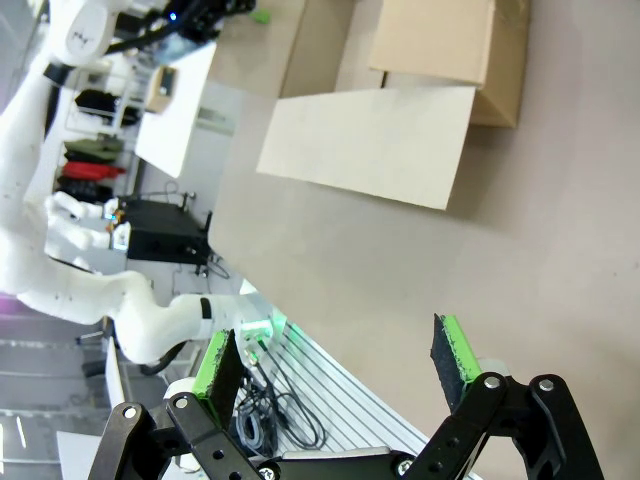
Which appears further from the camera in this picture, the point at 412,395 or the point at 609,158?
the point at 412,395

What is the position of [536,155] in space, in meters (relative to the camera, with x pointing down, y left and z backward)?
(-0.102, -0.238, -0.346)

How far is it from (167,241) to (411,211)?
2.534 meters

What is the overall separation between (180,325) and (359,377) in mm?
437

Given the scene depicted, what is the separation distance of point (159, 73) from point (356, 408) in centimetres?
189.7

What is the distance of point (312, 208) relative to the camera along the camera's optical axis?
2.076ft

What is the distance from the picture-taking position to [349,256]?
0.555 meters

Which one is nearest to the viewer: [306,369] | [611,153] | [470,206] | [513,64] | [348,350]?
[611,153]

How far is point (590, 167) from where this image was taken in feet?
0.974

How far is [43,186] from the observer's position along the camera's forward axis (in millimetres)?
4656

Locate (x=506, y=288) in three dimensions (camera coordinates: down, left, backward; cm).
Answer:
(4.5, -20.5, -36.5)

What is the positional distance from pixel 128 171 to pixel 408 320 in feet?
21.028

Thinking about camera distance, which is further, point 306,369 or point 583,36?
point 306,369

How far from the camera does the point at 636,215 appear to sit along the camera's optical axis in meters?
0.257

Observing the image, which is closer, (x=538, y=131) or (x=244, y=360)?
(x=538, y=131)

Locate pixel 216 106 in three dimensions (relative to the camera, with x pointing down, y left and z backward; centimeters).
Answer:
(-136.7, 100.9, -325.5)

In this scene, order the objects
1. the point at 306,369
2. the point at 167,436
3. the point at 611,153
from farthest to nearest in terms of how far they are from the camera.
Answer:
the point at 306,369 → the point at 611,153 → the point at 167,436

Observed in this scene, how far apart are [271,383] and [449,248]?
2.145 feet

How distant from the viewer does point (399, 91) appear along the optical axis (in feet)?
1.215

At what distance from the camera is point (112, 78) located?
4.986 meters

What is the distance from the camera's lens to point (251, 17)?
52.8 cm

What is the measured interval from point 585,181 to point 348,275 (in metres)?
0.359

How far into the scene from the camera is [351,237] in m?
0.556
